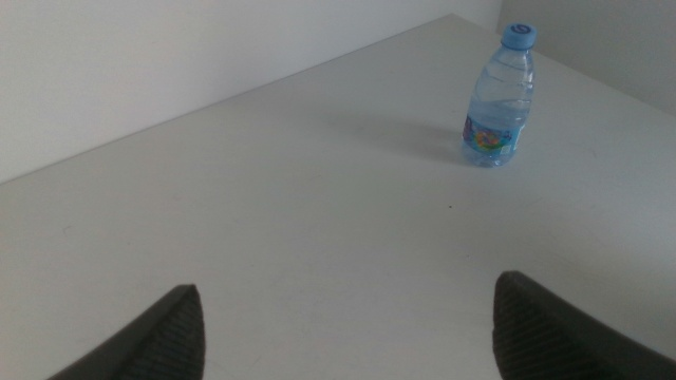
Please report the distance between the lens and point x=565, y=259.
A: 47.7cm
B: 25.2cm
A: 47.7cm
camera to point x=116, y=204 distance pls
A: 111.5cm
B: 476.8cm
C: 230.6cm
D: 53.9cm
D: 53.9cm
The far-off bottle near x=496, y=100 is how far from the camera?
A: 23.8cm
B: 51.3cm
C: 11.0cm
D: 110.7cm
B: 51.3cm
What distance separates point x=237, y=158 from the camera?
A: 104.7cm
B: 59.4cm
B: 59.4cm
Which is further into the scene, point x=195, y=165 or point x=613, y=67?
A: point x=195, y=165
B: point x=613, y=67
B: point x=613, y=67
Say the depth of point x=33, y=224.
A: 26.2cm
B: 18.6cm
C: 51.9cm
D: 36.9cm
C: 51.9cm
